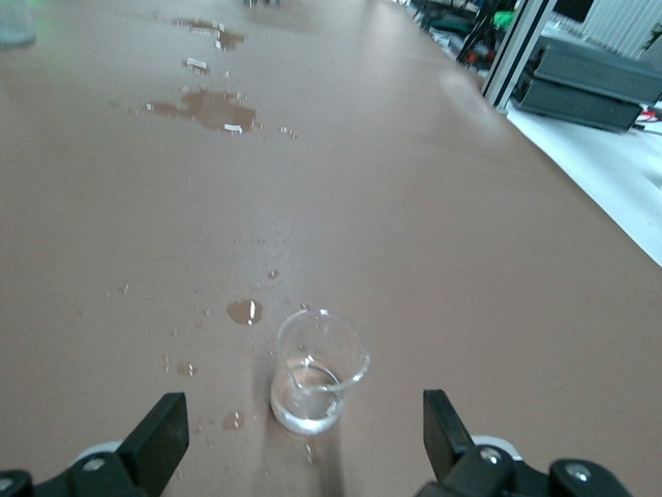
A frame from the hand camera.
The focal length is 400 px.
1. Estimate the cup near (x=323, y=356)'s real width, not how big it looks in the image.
about 5.7 cm
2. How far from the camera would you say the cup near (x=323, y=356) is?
about 27.6 cm
